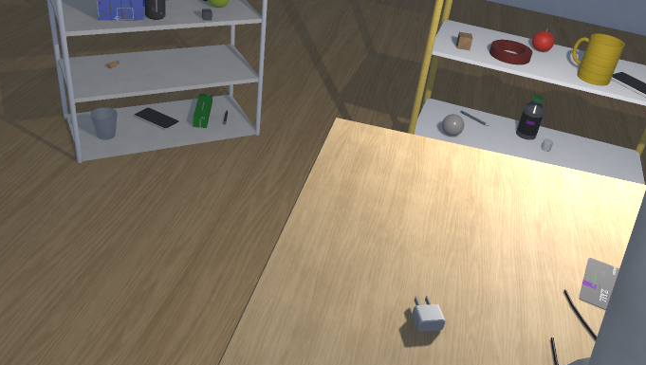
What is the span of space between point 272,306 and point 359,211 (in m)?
0.202

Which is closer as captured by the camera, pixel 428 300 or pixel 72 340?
pixel 428 300

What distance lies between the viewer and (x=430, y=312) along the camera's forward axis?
26.10 inches

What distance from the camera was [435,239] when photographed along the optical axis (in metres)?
0.789

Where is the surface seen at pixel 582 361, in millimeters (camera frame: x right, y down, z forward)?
(182, 126, 434)

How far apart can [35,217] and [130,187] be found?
11.12 inches

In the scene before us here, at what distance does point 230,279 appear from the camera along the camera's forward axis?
1697mm

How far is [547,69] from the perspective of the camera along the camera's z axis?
167.6cm

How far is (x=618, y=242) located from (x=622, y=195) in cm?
12.3

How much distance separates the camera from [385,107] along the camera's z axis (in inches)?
101.66

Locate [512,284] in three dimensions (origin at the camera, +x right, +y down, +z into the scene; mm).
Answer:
(225, 122, 736)

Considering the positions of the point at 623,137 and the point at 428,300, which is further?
the point at 623,137

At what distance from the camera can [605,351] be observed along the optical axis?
369mm

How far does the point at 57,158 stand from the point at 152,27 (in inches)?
21.42

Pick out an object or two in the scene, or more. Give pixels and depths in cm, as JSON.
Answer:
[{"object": "plug", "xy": [428, 317], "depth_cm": 65.7}]

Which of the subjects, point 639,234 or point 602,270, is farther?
point 602,270

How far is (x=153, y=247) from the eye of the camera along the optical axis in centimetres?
176.4

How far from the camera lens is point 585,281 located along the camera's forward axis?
753mm
